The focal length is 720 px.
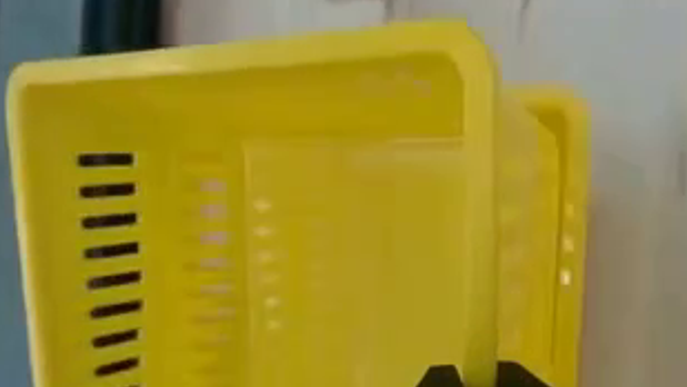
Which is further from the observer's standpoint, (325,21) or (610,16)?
(325,21)

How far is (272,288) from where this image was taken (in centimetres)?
18.0

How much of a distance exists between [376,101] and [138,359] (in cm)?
8.7

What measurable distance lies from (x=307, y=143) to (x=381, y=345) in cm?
5.0

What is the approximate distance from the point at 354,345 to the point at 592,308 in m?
0.069

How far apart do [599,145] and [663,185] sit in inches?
0.81

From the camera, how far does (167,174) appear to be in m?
0.172

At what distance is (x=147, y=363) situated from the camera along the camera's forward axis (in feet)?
0.559

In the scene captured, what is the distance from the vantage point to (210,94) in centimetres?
14.0

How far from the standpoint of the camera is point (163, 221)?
173mm

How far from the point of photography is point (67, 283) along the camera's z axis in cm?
15.8

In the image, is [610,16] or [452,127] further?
[610,16]

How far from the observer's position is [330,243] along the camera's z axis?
17.2 cm

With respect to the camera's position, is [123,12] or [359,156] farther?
[123,12]

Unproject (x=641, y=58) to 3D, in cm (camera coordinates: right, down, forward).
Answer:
(8.0, -3.6, 19.1)

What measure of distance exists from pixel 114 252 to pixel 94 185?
17mm

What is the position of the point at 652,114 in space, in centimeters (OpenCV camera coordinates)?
(8.2, -2.1, 18.8)

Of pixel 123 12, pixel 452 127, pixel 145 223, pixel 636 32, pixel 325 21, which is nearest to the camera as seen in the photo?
pixel 452 127

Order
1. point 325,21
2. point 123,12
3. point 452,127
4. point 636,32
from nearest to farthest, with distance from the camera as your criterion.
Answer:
point 452,127
point 636,32
point 325,21
point 123,12

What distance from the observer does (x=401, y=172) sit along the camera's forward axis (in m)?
0.163

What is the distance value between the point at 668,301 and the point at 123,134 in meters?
0.139

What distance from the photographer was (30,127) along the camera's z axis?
0.493ft

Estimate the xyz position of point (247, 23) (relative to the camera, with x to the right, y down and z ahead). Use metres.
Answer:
(-0.032, -0.058, 0.261)
